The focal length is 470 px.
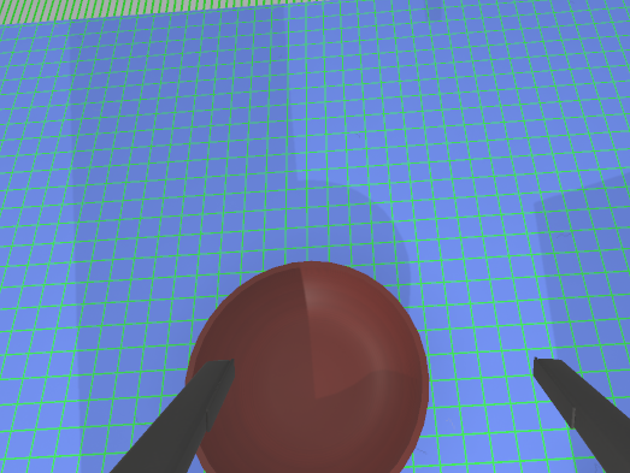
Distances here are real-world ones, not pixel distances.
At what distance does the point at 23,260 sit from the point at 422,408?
23.5 cm

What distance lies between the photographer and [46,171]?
307mm

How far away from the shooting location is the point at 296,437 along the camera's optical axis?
0.753ft

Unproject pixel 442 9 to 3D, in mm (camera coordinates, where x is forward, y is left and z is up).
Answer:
(313, -89, 159)

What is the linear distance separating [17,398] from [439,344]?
0.21m

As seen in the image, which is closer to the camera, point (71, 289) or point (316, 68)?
point (71, 289)

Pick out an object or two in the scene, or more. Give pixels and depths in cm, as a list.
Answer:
- bowl (312,391): 23.5 cm

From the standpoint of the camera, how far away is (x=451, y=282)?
0.813 feet

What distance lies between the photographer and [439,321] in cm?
24.2

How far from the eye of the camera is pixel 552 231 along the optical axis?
24.9cm

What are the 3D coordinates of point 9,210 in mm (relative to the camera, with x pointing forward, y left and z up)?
(300, 182, 17)

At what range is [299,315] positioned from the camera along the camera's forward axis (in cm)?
24.7

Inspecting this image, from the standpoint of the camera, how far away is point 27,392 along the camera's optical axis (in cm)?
26.0

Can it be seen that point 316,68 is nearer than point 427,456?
No

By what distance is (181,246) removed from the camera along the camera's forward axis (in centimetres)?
27.7

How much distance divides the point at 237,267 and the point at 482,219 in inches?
5.48

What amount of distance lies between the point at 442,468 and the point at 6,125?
332 millimetres
